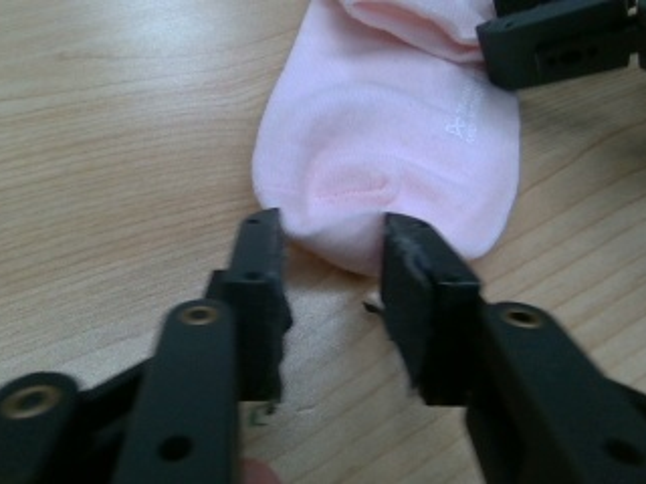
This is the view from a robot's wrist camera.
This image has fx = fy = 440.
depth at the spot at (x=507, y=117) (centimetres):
14.9
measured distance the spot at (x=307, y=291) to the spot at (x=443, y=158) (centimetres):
5.2
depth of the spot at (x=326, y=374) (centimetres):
10.2
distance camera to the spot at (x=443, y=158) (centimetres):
12.2
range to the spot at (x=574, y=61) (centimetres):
14.0
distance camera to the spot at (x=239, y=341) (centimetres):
7.3
